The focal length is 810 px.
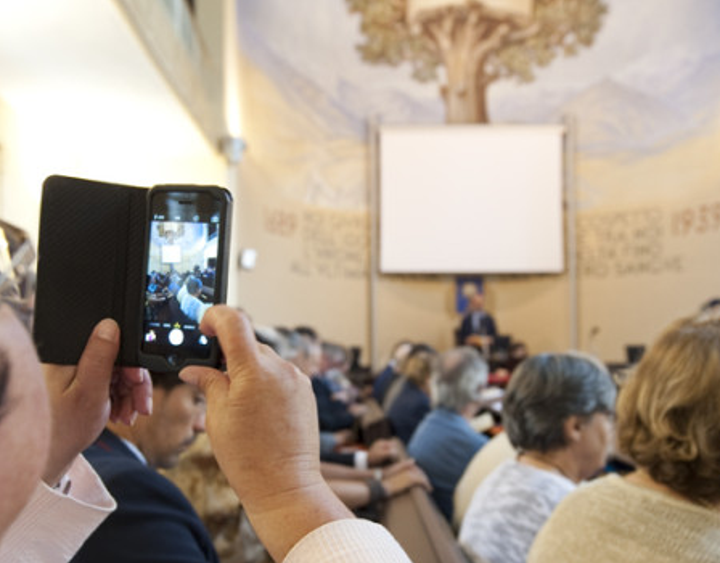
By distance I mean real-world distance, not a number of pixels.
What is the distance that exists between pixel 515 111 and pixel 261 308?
19.6 feet

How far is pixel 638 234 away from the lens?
13.3 meters

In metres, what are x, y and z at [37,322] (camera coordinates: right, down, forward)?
(-0.35, 0.05, 0.89)

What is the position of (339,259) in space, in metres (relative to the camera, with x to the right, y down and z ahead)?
(-0.34, -0.35, 13.55)

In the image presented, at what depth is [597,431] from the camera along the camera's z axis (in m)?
2.41

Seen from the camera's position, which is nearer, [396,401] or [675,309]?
[396,401]

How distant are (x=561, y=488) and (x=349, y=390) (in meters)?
6.62

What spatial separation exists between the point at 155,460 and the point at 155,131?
726cm

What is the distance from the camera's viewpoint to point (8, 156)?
7.13 m

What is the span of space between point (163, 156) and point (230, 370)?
9.66 metres

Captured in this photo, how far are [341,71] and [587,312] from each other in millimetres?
5805

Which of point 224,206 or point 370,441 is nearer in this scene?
point 224,206

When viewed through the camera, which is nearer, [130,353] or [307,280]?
[130,353]

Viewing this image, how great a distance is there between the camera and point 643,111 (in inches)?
537

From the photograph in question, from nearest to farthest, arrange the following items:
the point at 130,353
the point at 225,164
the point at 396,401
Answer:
the point at 130,353, the point at 396,401, the point at 225,164

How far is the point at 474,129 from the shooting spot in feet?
45.4

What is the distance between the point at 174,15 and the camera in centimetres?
861

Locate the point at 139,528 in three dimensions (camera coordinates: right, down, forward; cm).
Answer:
(-43, 48, 154)

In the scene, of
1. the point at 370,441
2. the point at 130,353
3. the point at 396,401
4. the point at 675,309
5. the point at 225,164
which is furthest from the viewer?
the point at 675,309

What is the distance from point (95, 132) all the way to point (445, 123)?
23.8 feet

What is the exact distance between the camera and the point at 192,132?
9152mm

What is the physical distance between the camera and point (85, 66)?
6603mm

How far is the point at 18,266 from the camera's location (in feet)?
4.11
